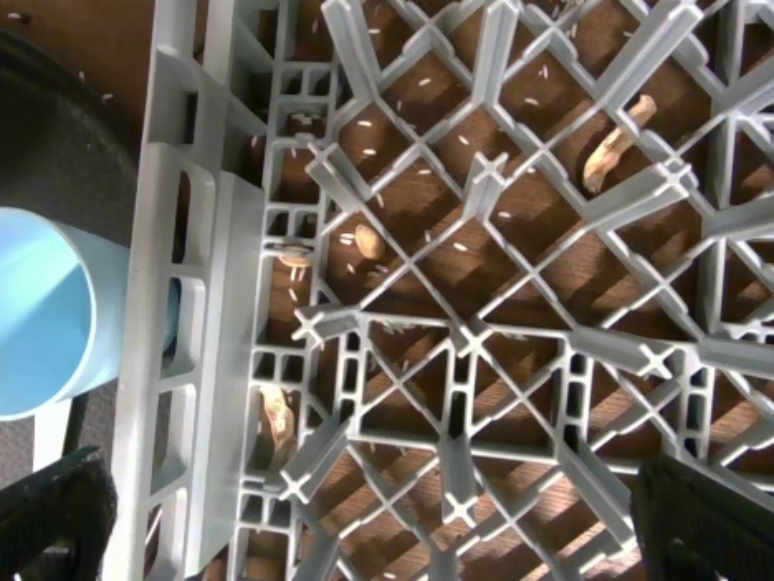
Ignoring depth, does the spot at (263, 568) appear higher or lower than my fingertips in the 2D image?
lower
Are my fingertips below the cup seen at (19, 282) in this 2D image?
yes
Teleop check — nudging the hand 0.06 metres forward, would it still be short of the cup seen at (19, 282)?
yes
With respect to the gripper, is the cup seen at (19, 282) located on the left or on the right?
left
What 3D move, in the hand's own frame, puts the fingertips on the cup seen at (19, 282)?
left: 0.153 metres; down: 0.026 metres; forward: 0.139 metres
